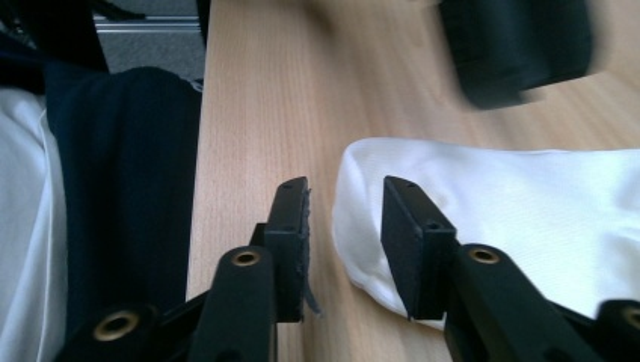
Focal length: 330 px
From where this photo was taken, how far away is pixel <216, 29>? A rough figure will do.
Approximately 19cm
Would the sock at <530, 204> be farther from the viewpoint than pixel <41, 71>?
No
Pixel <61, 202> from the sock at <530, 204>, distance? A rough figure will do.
Approximately 22cm
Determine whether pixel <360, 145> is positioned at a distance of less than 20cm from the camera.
Yes
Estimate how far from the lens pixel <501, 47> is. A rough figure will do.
Approximately 10cm
